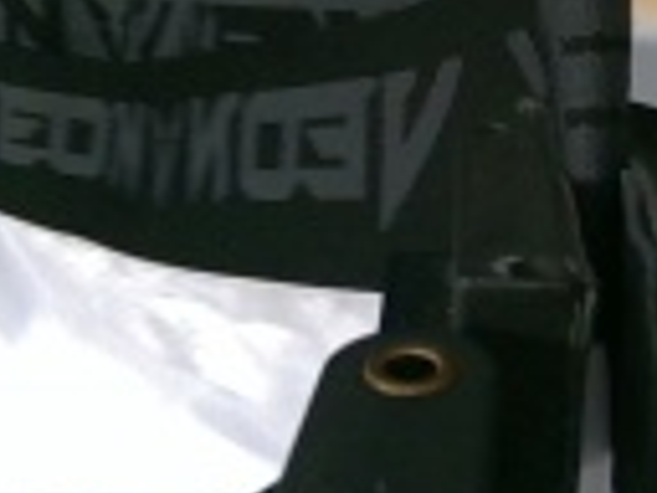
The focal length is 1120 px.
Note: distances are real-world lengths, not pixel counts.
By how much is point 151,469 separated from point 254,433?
3.1 cm

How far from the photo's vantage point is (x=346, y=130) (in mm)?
194

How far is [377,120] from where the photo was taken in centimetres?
18.9

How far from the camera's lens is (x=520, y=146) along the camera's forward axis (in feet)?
0.336

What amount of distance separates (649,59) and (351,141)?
0.268 feet

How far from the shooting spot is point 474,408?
0.070m

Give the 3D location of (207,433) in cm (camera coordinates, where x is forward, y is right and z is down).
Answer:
(26.4, -2.6, 4.1)

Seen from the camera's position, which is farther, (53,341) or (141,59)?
(53,341)

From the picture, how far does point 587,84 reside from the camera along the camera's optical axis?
3.92 inches

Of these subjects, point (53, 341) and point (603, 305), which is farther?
point (53, 341)

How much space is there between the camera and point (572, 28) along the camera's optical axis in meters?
0.102

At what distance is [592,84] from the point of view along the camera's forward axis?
0.099 metres

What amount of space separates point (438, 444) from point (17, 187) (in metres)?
0.202

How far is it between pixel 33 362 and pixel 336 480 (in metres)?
0.252

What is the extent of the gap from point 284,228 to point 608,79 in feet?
0.366

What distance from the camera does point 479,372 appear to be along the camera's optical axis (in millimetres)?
73

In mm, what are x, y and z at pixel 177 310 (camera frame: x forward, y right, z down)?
(276, -35, 15)

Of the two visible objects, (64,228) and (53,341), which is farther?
(53,341)

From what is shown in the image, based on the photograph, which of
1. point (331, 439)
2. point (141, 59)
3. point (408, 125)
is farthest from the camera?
point (141, 59)

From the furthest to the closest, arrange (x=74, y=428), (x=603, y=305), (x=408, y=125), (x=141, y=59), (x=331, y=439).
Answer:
(x=74, y=428) → (x=141, y=59) → (x=408, y=125) → (x=603, y=305) → (x=331, y=439)

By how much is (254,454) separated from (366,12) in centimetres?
10.6

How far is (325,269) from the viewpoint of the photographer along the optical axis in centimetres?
19.8

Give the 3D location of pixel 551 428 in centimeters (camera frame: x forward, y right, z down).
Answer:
(8.2, 1.6, 1.3)
